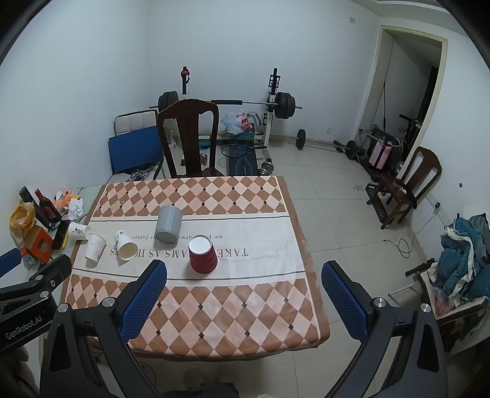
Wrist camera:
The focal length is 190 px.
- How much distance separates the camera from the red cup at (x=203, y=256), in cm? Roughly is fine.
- 46 cm.
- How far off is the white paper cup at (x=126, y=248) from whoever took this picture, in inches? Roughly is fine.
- 20 in.
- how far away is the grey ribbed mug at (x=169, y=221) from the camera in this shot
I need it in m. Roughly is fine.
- 0.55 m.
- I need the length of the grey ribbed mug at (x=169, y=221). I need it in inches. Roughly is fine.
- 5 in.
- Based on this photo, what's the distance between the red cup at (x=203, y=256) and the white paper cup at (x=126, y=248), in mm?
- 270 mm.
